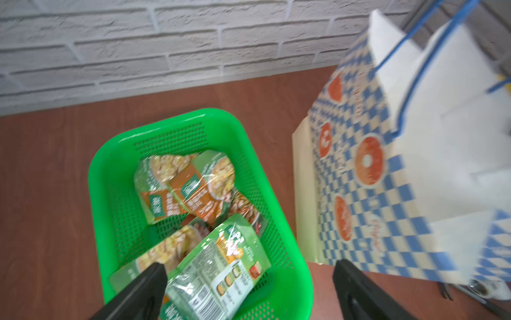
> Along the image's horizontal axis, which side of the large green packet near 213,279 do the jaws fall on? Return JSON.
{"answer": "right"}
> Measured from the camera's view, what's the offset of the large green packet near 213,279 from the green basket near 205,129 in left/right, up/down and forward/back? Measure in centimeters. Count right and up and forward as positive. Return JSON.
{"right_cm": 3.7, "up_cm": -23.7, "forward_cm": -8.7}
